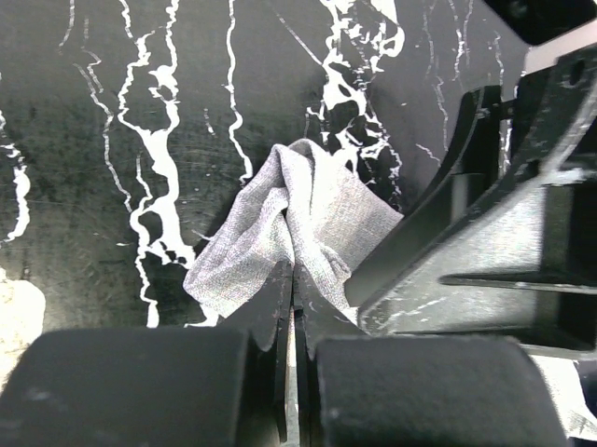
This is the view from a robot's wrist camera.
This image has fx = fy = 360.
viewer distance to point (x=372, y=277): 6.7 inches
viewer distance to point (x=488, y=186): 6.6 inches
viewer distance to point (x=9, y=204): 5.3 inches
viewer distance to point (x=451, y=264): 5.0 inches
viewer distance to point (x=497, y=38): 10.1 inches
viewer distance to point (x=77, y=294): 5.7 inches
